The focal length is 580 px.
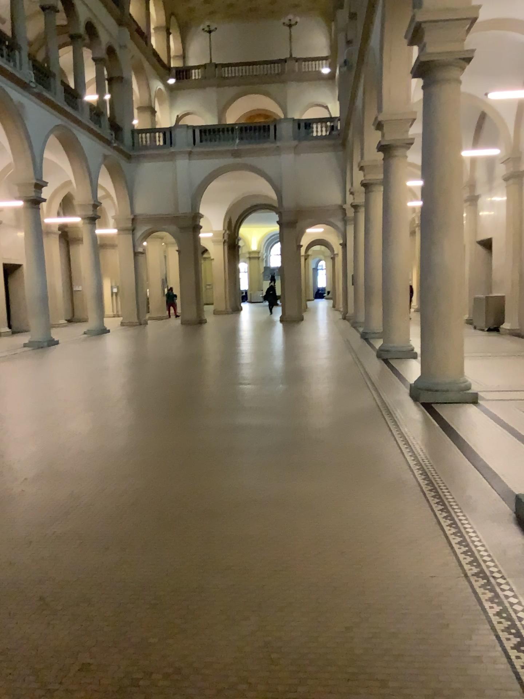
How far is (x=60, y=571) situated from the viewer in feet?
10.5

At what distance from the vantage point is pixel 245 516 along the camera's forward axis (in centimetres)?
386

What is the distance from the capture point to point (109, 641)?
8.30ft

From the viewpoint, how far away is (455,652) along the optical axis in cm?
240

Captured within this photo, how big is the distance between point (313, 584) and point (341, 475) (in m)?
1.63

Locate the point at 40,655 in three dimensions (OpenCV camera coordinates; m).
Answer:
(-0.93, 1.33, 2.45)

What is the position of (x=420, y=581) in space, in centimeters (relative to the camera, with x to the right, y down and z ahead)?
(82, 123, 296)

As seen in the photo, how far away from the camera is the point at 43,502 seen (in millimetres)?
4148

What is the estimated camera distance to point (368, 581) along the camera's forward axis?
2.98 metres

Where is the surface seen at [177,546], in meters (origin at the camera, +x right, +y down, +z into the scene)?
(-0.50, 1.22, 3.45)

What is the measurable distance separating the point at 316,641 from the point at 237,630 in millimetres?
359

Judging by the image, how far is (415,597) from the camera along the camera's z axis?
9.22 ft

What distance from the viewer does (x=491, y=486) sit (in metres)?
4.15

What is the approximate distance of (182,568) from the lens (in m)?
3.19
